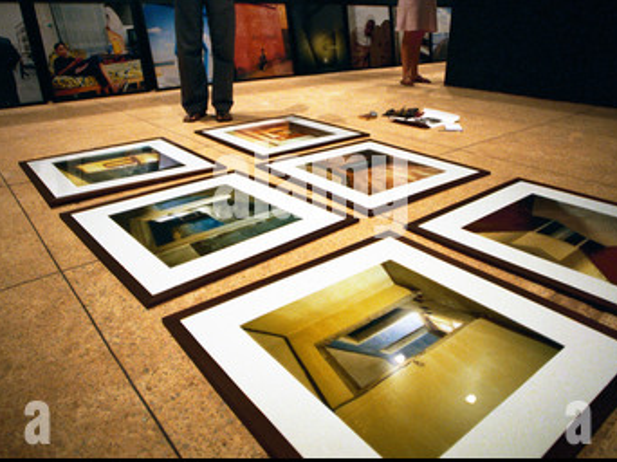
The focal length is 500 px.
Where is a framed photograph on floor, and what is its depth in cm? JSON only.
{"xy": [406, 361], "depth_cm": 138.7}
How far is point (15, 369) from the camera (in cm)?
143.2
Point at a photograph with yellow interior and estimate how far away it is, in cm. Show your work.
Position in the image: (401, 358)
Edges: (242, 325), (527, 379)
Size in pixels = √((527 - 242)² + (379 - 325)²) = 290 px
Physical size ≈ 81.7 cm
Depth = focal length · physical size / size in pixels = 500 · 81.7 / 290 = 140.9 cm
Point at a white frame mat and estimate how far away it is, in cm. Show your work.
Position in the image: (210, 264)
Edges: (94, 249), (350, 217)
Size in pixels = √((350 - 94)² + (249 - 217)²) = 258 px
Physical size ≈ 100.0 cm
Depth = focal length · physical size / size in pixels = 500 · 100.0 / 258 = 193.8 cm
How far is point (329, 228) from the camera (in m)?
2.088
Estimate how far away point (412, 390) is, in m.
1.303
